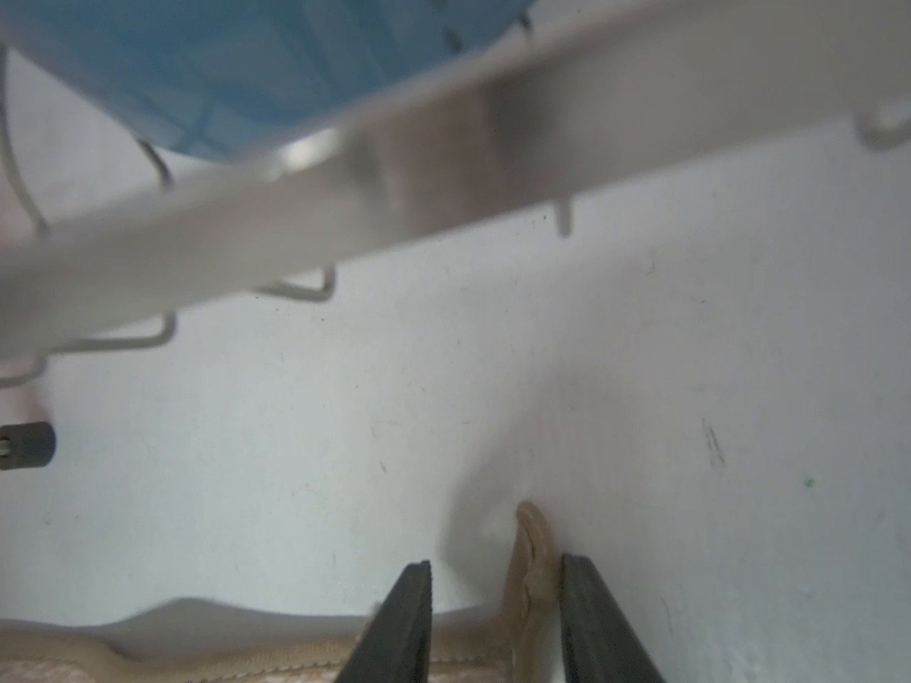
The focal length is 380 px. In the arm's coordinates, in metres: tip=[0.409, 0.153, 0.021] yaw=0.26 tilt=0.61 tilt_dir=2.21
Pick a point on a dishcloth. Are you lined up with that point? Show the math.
Dishcloth: pixel (530, 550)
Spot straight below the gripper: (465, 553)
Gap right in the image ≈ 0.018 m
Gap up in the image ≈ 0.004 m
Image right, in the arm's axes = (cos(yaw), sin(yaw)) = (cos(0.26), sin(0.26)) = (0.966, 0.257)
Image up, in the arm's axes = (-sin(yaw), cos(yaw)) = (-0.257, 0.966)
Move = gap right * image right + gap up * image up = 0.018 * (0.966, 0.257) + 0.004 * (-0.257, 0.966) = (0.016, 0.008) m
New position = tip + move = (0.409, 0.153) + (0.016, 0.008) = (0.425, 0.161) m
Distance to move = sqrt(0.016^2 + 0.008^2) = 0.018 m
Lined up (within 0.02 m)? 0.018 < 0.02, so yes
